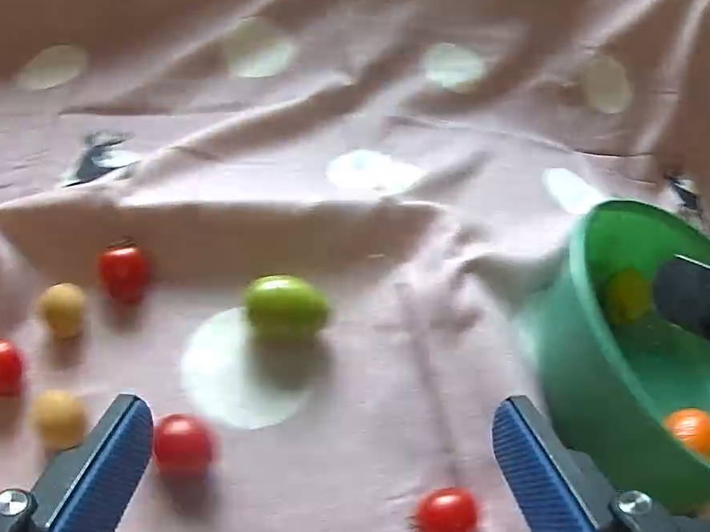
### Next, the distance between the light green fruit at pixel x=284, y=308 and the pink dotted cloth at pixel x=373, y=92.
26.4 cm

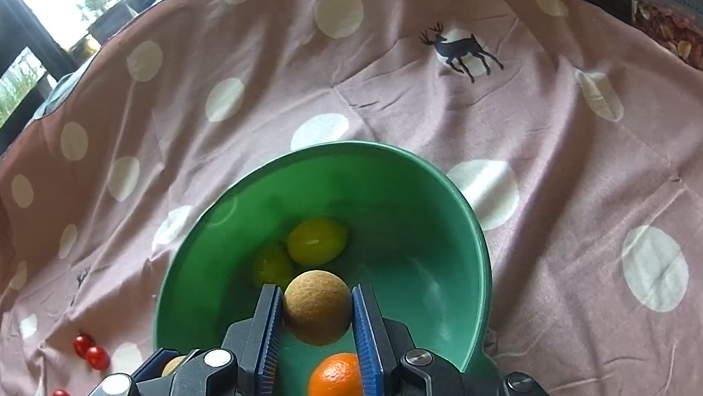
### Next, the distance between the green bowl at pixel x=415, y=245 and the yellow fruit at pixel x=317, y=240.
7.1 cm

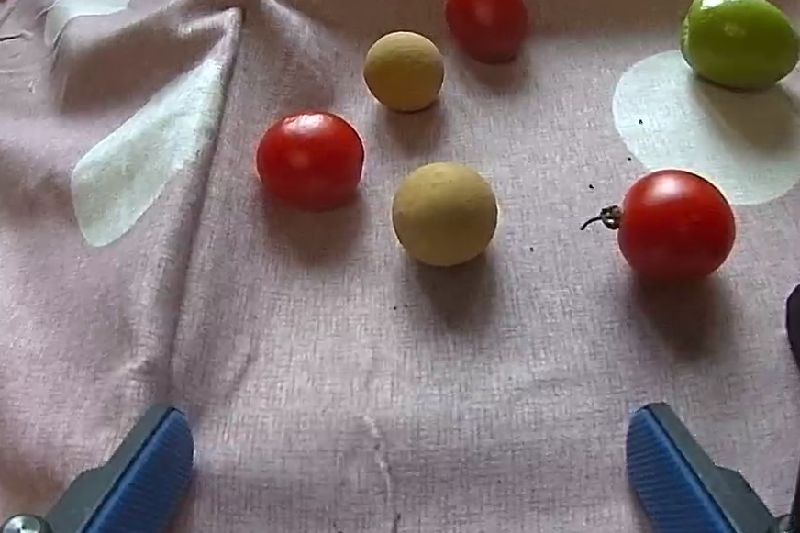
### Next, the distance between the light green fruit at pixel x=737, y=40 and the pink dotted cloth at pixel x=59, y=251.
22.6 cm

